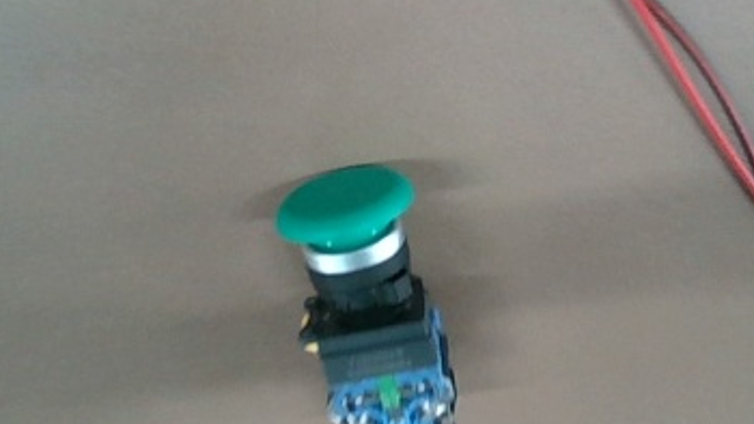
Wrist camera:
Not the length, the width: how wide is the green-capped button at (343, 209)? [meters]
about 0.038 m
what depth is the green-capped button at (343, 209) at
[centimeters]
about 22.6 cm
